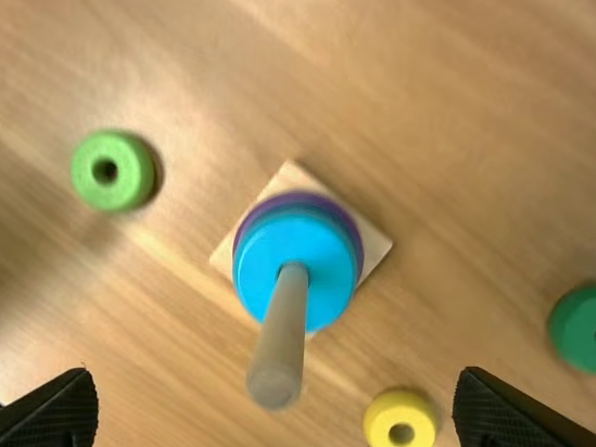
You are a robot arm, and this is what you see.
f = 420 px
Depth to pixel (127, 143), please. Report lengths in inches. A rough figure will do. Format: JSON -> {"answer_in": 10}
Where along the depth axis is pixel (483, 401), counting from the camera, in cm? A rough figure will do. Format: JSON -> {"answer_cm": 8}
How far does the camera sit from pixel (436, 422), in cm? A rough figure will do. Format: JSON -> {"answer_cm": 28}
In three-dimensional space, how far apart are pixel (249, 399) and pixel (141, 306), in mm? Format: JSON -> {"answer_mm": 103}
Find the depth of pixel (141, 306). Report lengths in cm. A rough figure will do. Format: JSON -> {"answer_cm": 29}
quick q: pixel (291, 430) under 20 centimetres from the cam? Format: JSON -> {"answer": false}
